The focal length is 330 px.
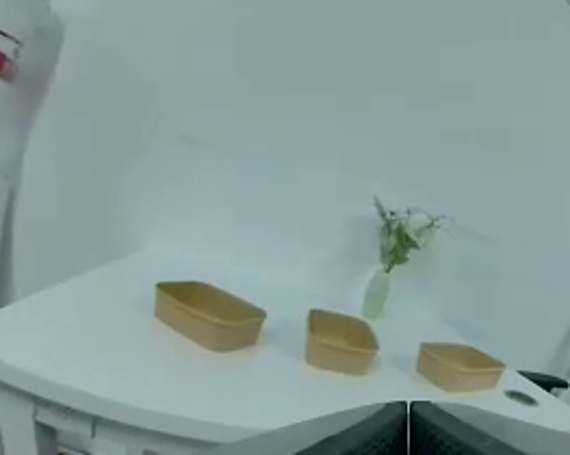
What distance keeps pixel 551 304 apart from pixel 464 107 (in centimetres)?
86.4

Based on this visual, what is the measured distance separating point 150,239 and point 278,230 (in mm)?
345

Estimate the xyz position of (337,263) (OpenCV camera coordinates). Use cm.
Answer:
(14.5, 10.3, 93.8)

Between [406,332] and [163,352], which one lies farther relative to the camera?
[406,332]

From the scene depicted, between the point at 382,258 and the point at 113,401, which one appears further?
the point at 382,258

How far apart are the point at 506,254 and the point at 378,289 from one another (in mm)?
540

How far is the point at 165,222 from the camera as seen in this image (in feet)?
3.012

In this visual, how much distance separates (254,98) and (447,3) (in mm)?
724

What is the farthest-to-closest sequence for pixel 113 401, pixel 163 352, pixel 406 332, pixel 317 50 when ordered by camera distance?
pixel 317 50 > pixel 406 332 > pixel 163 352 > pixel 113 401

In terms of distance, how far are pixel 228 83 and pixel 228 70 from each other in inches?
1.46

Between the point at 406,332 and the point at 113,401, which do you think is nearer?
the point at 113,401

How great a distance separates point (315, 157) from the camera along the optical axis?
91.7cm

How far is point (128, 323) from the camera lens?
1.568 ft

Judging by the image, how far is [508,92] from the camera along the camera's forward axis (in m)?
0.923

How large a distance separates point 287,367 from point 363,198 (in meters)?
0.591

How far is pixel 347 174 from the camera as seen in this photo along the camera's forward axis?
92.2cm

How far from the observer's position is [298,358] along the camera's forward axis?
497 millimetres

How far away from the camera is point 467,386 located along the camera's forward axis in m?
0.460

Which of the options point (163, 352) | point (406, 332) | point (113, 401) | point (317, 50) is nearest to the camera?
point (113, 401)

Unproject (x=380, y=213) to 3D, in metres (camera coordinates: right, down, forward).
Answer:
(0.254, -0.040, 0.867)

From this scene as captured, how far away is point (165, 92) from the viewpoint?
2.942ft

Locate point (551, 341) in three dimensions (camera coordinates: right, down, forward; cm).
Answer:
(106.2, 48.1, 99.1)

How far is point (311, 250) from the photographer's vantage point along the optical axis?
0.933 meters
